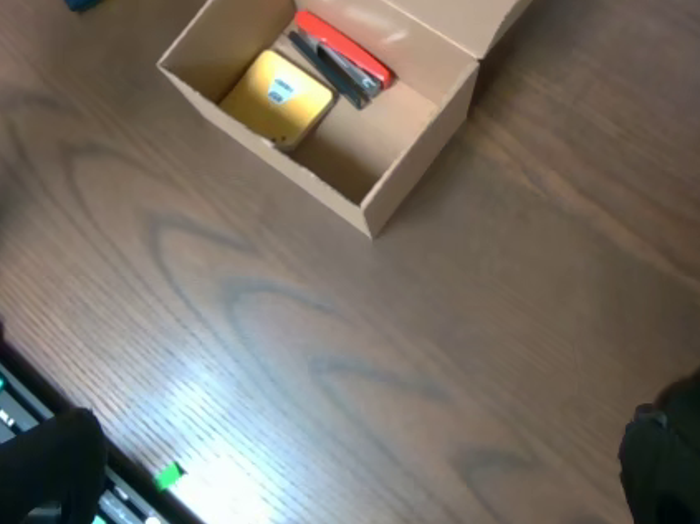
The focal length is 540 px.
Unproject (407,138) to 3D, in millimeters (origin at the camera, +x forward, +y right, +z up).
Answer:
(461, 50, 107)

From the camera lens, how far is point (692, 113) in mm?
441

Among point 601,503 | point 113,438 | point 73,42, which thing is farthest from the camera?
point 73,42

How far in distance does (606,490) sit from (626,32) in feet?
1.245

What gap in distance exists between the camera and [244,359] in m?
0.450

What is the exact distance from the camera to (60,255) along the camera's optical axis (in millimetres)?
483

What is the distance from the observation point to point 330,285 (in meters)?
0.452

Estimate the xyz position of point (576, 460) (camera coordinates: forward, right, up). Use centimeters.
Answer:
(41.0, 17.4, -15.2)

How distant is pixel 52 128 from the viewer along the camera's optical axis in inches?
19.83

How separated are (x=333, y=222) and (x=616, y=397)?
0.265 meters

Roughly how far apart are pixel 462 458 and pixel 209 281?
0.253 metres

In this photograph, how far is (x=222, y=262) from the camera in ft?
1.527

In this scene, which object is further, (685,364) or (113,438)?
(113,438)

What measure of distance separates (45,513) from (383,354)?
0.362 meters

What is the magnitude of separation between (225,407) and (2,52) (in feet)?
1.352

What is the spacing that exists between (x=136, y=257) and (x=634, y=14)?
486 millimetres

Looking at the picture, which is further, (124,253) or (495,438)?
(124,253)

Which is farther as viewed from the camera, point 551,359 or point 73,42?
point 73,42

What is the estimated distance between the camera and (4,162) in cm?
50.4

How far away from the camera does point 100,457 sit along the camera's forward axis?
3.87 inches

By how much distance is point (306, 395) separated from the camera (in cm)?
44.0

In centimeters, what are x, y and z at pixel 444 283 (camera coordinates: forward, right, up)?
(44.2, 7.8, -1.8)

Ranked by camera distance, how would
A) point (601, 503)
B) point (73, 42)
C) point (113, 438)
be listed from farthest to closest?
point (73, 42) → point (113, 438) → point (601, 503)
